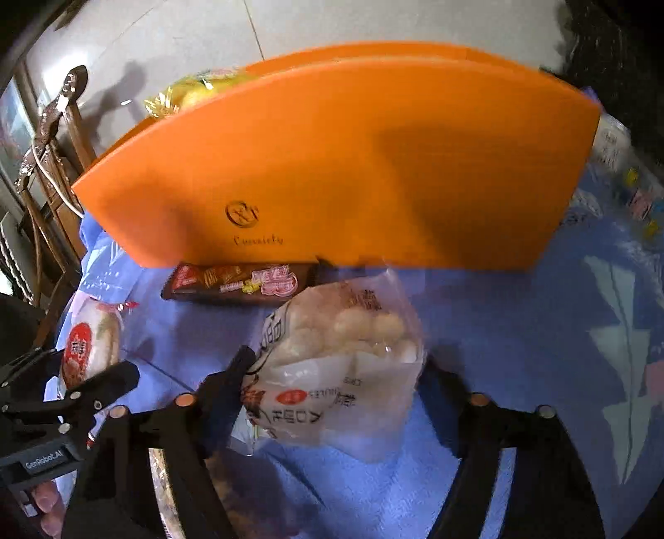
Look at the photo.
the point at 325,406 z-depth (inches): 3
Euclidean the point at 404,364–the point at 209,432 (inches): 3
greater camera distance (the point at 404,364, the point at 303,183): point at 303,183
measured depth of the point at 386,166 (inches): 4
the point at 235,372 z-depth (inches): 3
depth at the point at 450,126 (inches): 3
